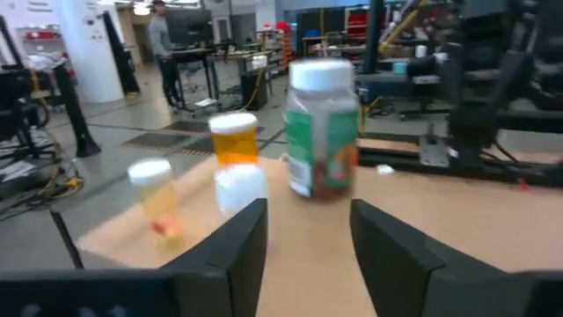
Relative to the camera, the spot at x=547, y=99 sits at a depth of 75.0 cm.
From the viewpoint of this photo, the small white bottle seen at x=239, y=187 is 16.8 cm away.
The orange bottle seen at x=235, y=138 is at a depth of 26.1 cm.
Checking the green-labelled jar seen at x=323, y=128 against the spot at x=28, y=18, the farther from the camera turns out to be the spot at x=28, y=18.
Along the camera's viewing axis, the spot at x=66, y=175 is 256.3 cm out.
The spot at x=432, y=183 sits 27.3 cm from the camera.
